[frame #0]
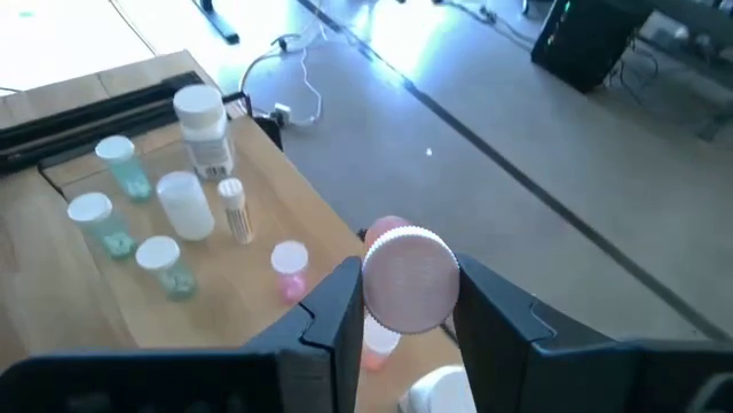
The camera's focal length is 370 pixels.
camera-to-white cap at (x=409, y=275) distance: 9.5 cm
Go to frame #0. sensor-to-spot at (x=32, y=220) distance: 48.4 cm
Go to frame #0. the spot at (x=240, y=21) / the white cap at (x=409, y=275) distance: 280.6 cm
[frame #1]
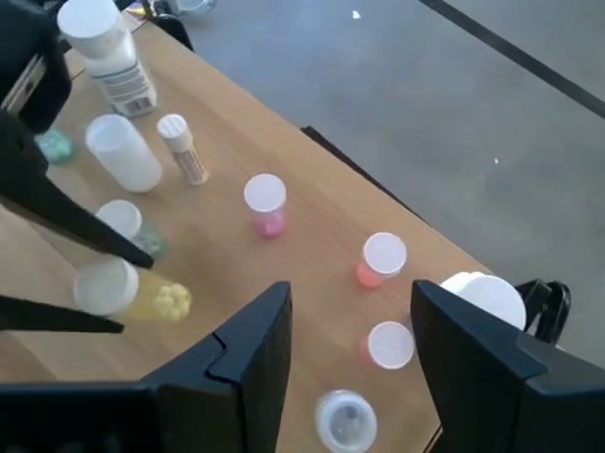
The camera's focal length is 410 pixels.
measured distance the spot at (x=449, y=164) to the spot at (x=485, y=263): 37.5 cm
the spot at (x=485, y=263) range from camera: 129.7 cm
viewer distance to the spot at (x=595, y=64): 159.8 cm
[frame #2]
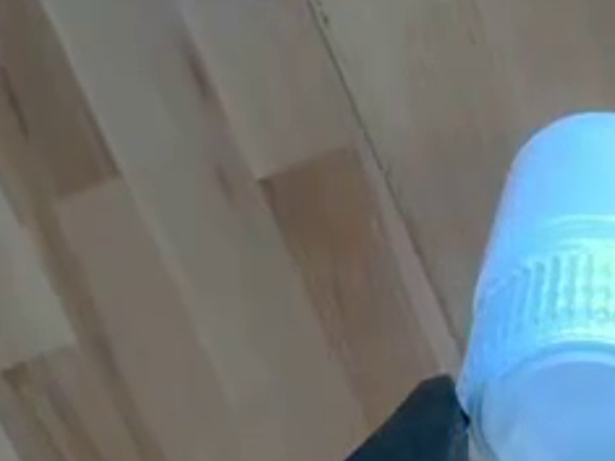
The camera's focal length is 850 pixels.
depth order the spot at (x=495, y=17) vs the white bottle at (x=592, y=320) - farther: The spot at (x=495, y=17)
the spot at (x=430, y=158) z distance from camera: 30.0 cm
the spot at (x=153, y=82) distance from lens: 31.7 cm
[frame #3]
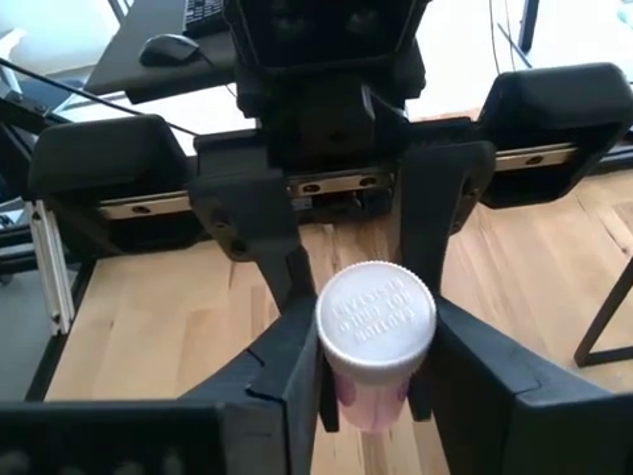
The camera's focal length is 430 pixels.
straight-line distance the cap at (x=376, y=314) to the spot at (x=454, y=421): 2.5 cm
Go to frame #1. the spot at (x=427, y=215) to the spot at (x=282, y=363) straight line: 134.5 cm
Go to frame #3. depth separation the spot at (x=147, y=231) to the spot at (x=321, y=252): 34.5 cm
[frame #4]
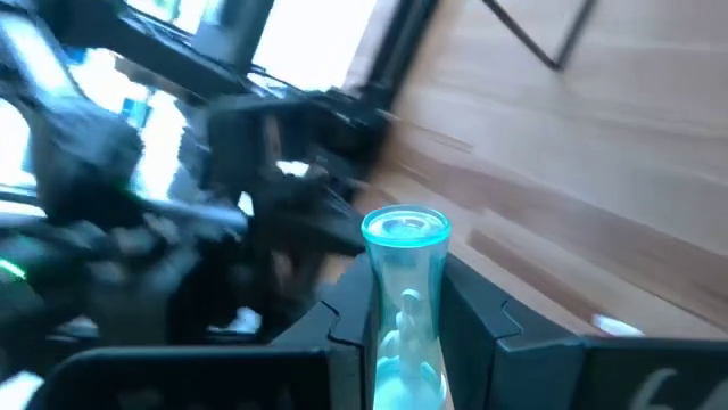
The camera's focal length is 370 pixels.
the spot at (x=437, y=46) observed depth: 50.6 cm
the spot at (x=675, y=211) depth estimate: 26.7 cm
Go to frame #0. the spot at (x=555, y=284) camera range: 149.4 cm
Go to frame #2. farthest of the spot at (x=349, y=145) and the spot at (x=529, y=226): The spot at (x=349, y=145)
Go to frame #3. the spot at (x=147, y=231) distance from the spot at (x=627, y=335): 41.2 cm
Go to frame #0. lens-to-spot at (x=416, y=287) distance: 9.5 cm
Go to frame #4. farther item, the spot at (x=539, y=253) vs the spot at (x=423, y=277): The spot at (x=539, y=253)
